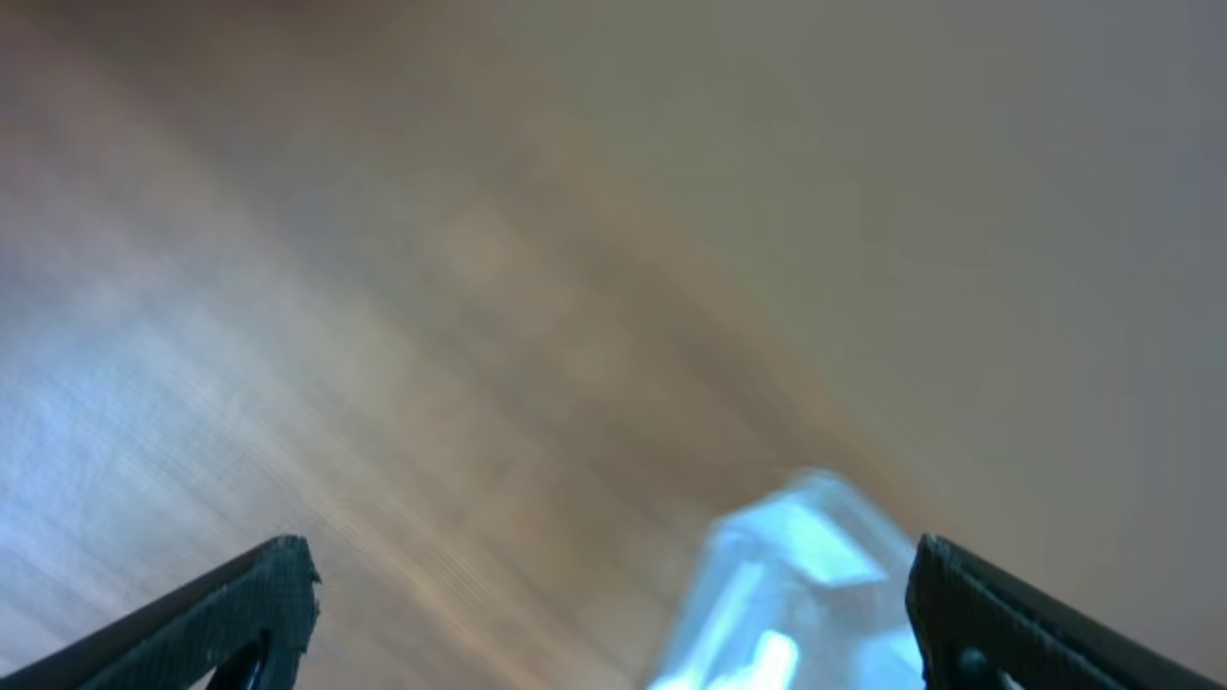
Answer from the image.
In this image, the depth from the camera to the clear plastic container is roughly 0.49 meters.
